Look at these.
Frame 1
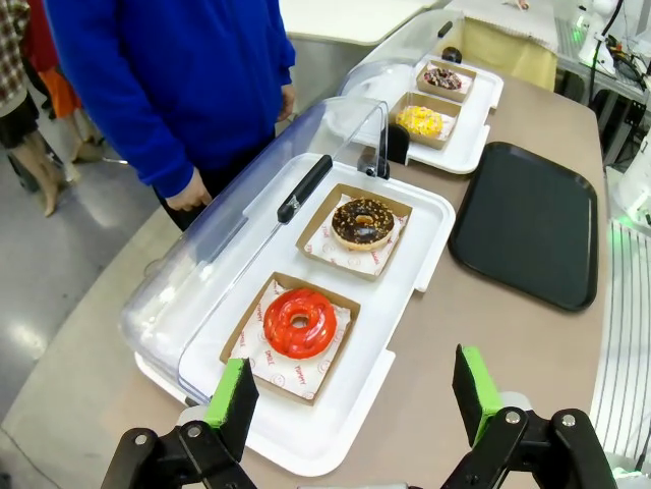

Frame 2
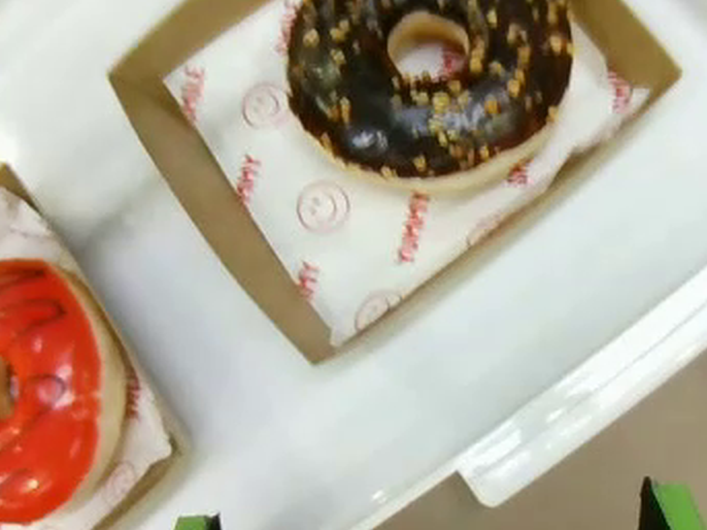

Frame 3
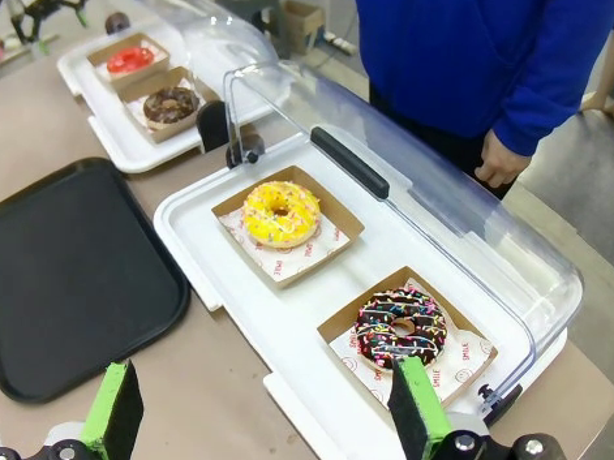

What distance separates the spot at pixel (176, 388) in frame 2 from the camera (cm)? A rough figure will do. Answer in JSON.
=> {"estimate_cm": 26}
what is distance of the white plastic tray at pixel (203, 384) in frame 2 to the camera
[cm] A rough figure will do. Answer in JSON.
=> {"estimate_cm": 25}
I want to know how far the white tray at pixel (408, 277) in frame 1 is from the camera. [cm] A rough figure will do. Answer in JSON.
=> {"estimate_cm": 51}
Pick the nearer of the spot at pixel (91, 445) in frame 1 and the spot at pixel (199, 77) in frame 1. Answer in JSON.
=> {"estimate": "spot at pixel (199, 77) in frame 1"}
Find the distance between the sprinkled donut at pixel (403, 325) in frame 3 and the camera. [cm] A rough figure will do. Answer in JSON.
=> {"estimate_cm": 46}
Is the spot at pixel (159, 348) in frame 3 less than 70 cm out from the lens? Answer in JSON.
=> {"estimate": true}
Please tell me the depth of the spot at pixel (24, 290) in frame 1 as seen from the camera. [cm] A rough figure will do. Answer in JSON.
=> {"estimate_cm": 168}
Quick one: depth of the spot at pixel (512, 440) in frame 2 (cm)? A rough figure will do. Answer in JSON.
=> {"estimate_cm": 21}
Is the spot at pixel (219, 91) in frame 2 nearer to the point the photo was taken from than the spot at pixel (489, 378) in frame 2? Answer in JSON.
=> {"estimate": false}
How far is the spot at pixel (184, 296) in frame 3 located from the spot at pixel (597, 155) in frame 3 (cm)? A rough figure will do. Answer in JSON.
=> {"estimate_cm": 214}
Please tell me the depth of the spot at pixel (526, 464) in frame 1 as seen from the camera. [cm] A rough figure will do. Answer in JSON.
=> {"estimate_cm": 9}
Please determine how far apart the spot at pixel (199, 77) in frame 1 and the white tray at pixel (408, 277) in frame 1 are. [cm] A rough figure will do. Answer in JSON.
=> {"estimate_cm": 50}
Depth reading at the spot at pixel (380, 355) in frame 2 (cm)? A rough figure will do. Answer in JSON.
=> {"estimate_cm": 24}
